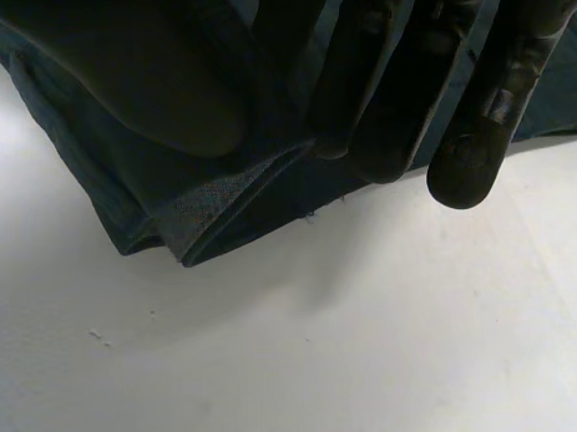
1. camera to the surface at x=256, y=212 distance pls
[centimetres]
17.9
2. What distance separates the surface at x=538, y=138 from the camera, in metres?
0.276
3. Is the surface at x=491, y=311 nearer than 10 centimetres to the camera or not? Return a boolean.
false
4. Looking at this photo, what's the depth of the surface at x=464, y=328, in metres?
0.203
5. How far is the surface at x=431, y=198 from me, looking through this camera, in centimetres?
22.0
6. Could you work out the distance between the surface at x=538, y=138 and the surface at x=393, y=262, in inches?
5.6
